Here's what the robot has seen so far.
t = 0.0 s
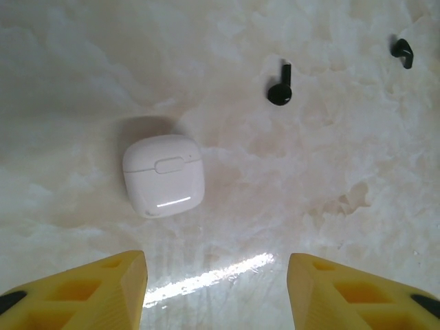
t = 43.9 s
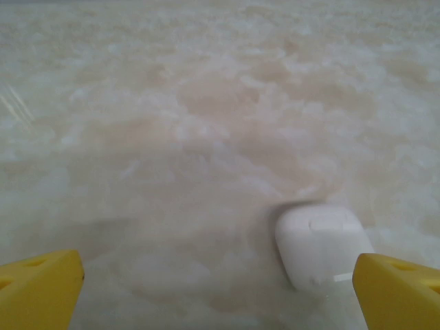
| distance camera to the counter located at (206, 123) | 8 inches. |
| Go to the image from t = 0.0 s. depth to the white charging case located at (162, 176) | 6 inches. |
